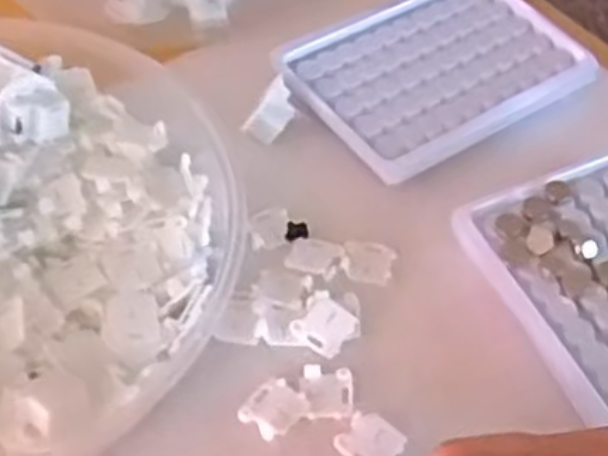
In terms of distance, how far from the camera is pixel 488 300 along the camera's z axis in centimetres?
36.4

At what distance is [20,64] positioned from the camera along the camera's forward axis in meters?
0.398

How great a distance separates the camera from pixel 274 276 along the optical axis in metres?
0.376

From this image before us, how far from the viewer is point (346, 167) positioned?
1.372ft

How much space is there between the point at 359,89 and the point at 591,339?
0.543ft

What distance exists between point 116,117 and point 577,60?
0.220 metres

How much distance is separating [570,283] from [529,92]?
0.375 ft

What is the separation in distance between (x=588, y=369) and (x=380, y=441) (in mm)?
83

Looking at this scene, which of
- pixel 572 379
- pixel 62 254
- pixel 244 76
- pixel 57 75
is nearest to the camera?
pixel 572 379

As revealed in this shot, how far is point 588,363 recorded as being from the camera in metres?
0.336

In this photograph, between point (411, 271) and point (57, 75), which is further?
point (57, 75)

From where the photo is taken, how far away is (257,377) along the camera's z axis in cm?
34.9

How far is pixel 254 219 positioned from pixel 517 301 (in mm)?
117

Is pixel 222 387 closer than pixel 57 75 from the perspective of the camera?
Yes

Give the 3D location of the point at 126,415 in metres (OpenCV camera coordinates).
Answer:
(-0.060, 0.064, 0.319)

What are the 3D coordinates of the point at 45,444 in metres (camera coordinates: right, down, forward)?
(-0.084, 0.071, 0.310)

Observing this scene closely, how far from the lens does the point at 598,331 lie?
1.127 ft

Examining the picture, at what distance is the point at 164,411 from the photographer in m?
0.343

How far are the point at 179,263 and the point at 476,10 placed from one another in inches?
8.56

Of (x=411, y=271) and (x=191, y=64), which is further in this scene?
(x=191, y=64)

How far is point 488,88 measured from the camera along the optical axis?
1.422 feet

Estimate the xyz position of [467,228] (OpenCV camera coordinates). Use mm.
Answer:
(67, 0, 374)

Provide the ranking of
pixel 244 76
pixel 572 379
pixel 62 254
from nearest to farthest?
pixel 572 379 → pixel 62 254 → pixel 244 76
